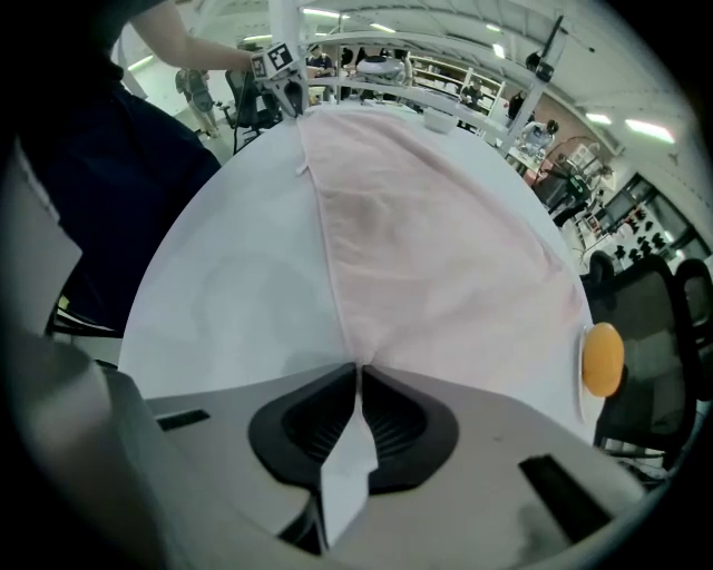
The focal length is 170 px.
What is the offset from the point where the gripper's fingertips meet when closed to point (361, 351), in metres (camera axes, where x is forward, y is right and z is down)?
(0.020, 0.010, 0.004)

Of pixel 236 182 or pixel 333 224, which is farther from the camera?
pixel 236 182

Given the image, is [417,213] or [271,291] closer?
[271,291]

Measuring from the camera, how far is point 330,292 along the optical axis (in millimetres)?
134

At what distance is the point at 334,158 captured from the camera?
223 millimetres

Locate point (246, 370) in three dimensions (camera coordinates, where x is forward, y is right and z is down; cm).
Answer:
(10.4, -8.3, 6.9)

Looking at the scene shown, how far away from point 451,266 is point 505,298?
2.78 inches

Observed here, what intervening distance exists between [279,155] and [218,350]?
0.972 ft

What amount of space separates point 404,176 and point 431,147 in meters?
0.174

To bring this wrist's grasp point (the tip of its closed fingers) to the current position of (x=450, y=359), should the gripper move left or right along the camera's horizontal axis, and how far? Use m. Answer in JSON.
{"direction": "right", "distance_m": 0.081}

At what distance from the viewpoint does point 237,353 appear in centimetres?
10.8

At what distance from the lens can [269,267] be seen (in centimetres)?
14.0

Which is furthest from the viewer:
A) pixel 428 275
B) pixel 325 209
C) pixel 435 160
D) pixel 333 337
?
pixel 435 160

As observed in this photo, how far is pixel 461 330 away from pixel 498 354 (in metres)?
0.047

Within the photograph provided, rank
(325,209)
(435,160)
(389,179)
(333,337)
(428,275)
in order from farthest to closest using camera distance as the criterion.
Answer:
1. (435,160)
2. (389,179)
3. (325,209)
4. (428,275)
5. (333,337)

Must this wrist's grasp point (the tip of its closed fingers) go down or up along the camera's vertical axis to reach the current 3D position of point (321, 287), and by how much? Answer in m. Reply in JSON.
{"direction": "up", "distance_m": 0.046}

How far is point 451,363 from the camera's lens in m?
0.114

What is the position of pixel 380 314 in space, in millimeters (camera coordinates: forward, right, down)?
(128, 18, 27)

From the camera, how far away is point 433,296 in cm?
13.7

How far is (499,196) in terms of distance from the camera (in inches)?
8.96

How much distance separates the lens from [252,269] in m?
0.139

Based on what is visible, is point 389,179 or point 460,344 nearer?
point 460,344

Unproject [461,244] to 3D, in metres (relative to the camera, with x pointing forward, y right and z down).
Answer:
(0.165, 0.115, -0.039)

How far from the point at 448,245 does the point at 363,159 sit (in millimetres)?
183

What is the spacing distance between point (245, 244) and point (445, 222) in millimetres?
220

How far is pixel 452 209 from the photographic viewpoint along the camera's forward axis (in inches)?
7.45

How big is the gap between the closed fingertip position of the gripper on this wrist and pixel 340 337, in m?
0.018
